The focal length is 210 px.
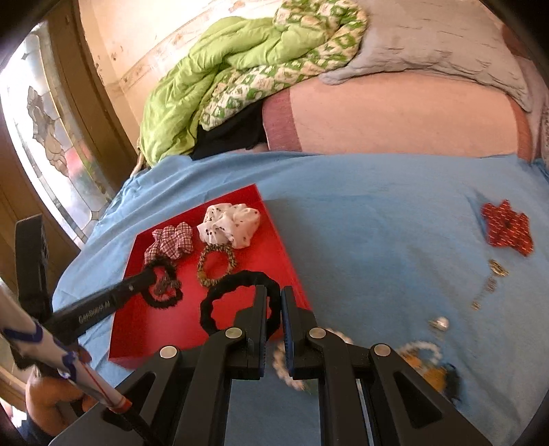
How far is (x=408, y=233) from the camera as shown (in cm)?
21.9

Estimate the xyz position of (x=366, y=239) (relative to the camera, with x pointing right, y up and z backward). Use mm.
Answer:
(115, -3, -235)

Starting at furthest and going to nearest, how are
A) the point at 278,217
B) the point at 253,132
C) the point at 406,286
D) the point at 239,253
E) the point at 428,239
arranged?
the point at 253,132, the point at 278,217, the point at 239,253, the point at 428,239, the point at 406,286

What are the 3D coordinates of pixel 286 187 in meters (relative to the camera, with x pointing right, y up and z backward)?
(0.028, 0.089, -0.371)

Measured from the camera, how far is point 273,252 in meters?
0.26

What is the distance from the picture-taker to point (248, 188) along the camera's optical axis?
33.5cm

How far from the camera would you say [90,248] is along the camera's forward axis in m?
0.40

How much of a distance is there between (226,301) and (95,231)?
0.58 meters

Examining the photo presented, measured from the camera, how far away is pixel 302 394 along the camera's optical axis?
13.7 centimetres

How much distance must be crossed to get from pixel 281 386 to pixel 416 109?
1.757ft

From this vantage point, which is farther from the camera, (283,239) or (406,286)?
(283,239)

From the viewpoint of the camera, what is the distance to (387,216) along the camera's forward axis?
0.25 m

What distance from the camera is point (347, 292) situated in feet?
0.65

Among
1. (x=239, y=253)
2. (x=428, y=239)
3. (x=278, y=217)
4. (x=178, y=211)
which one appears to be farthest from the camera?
(x=178, y=211)

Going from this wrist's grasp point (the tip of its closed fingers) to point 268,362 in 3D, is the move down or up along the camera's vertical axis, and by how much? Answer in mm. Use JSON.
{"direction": "down", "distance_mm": 77}

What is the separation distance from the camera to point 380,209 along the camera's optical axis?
26.3cm

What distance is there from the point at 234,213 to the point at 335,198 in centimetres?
15.1

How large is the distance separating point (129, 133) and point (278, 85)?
95.4cm

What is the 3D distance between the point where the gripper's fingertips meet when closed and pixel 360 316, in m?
0.10

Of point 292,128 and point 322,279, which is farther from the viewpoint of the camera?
point 292,128

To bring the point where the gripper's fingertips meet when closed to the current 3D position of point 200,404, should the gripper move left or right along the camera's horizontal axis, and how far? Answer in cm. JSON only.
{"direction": "left", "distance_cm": 2.0}

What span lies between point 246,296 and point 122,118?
122.0cm

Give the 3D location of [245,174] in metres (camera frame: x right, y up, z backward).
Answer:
(-0.056, 0.137, -0.449)

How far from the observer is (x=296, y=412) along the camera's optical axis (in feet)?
0.41

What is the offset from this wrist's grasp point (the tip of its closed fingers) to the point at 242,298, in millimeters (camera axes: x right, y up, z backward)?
(-32, -32, -94)

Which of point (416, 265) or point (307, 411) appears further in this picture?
point (416, 265)

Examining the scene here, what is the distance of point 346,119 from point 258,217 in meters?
0.31
